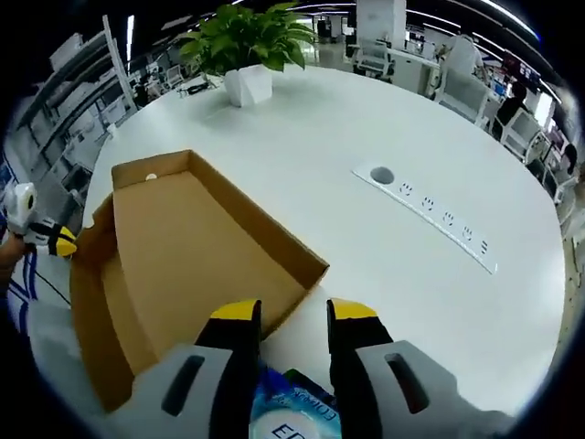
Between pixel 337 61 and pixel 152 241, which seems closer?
pixel 152 241

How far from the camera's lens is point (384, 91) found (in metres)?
0.525

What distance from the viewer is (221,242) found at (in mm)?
206

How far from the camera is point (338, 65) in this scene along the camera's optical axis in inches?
137.40

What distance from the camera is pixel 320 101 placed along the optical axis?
18.30 inches

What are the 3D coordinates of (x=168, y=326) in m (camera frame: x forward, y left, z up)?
(0.112, 0.100, -0.088)

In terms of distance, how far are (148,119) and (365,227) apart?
3.530ft

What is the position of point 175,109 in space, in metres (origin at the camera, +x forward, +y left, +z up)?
(0.650, 0.534, 0.484)

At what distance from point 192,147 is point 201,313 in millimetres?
396

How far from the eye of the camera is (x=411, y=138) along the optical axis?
1.121ft

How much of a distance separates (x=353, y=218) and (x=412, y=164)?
0.178m

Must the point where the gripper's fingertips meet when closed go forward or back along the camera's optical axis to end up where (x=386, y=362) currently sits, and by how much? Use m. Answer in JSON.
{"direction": "back", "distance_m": 0.082}

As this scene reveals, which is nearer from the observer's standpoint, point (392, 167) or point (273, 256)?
point (273, 256)

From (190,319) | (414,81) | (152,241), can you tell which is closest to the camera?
(190,319)

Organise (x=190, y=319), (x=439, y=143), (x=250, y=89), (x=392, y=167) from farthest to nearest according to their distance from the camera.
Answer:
(x=250, y=89) → (x=439, y=143) → (x=392, y=167) → (x=190, y=319)

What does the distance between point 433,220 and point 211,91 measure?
0.943m

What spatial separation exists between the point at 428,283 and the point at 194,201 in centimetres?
32.7

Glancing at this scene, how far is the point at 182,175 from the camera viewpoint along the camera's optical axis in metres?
0.295

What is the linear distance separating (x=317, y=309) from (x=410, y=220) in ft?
0.561

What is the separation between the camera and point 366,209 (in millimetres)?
249

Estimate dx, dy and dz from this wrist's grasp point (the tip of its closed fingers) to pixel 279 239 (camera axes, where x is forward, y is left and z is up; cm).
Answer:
(6.8, 2.6, 3.2)

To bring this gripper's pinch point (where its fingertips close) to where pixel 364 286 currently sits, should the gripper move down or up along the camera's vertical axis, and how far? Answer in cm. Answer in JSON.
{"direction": "down", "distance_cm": 2.2}

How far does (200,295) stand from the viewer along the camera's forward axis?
14.7 cm

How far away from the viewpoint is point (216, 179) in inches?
9.90

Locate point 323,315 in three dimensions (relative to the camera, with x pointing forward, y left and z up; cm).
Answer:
(18.0, -3.1, -10.3)

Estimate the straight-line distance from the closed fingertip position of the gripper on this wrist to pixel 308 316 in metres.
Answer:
0.072
